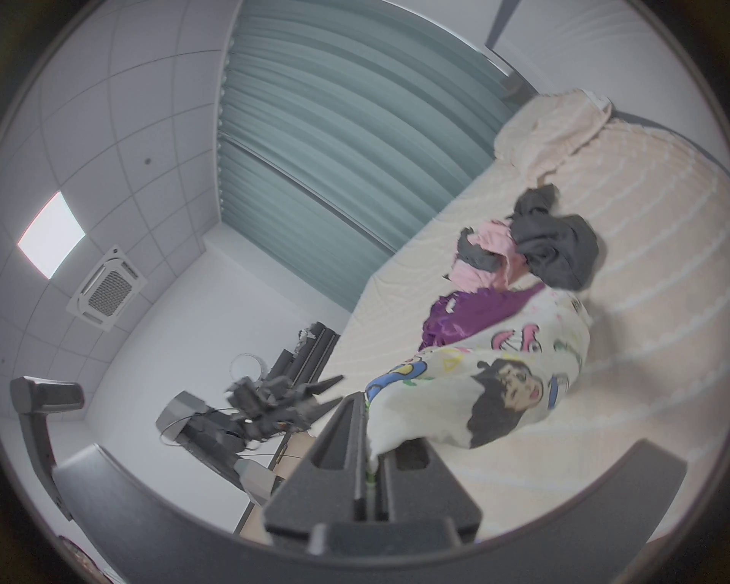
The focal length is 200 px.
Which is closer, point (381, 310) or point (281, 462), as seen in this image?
point (381, 310)

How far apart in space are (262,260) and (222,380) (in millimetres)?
1959

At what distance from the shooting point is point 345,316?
3.279m

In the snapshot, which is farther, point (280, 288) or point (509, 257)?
point (280, 288)

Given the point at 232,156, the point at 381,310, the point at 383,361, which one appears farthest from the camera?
the point at 232,156

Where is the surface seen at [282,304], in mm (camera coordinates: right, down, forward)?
(-1330, 188, 3092)

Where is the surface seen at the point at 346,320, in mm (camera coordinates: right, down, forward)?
(-286, 459, 3270)

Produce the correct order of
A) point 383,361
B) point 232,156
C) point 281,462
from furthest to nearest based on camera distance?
point 281,462 > point 232,156 > point 383,361

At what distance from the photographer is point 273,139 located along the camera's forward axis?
152.2 centimetres

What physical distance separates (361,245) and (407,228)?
1.886 ft

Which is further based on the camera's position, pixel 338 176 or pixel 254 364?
pixel 254 364

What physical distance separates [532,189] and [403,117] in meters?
1.214

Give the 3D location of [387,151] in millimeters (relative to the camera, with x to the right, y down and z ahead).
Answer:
(188, -1108, 1329)

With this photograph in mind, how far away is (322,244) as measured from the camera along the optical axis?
2376mm

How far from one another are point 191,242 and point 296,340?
93.10 inches

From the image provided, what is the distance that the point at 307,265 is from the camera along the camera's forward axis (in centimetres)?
282.6

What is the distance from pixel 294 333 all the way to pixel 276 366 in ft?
2.375

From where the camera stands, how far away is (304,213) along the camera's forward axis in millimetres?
2111

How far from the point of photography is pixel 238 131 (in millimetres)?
1530

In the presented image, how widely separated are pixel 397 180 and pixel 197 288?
11.029 ft

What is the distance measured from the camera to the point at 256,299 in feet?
9.943

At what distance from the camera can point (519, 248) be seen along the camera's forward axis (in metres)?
0.330

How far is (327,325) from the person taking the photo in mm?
3099
